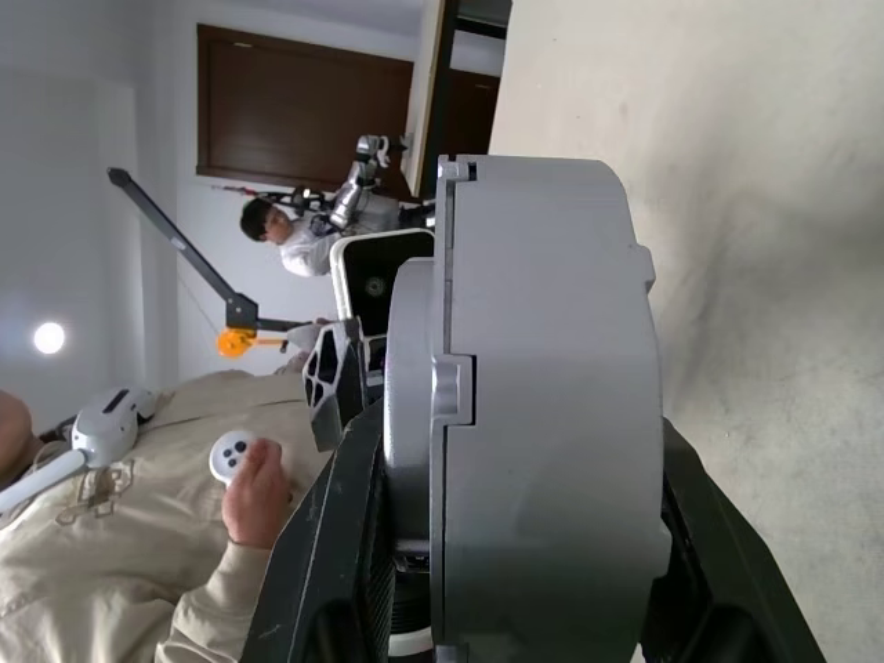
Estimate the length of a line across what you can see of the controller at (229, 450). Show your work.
Actual size ≈ 4.9 cm
Edge pixels: (214, 477), (242, 429)
Size in pixels = √((242 − 214)² + (477 − 429)²) = 56 px
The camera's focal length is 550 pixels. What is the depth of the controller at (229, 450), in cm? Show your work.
Distance from the camera = focal length × actual size ÷ size in pixels = 550 × 4.9 ÷ 56 = 48.1 cm
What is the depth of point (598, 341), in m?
0.063
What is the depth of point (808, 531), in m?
0.168
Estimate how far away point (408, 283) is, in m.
0.080
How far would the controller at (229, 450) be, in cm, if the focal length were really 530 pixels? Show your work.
Distance from the camera = focal length × actual size ÷ size in pixels = 530 × 4.9 ÷ 56 = 46.4 cm
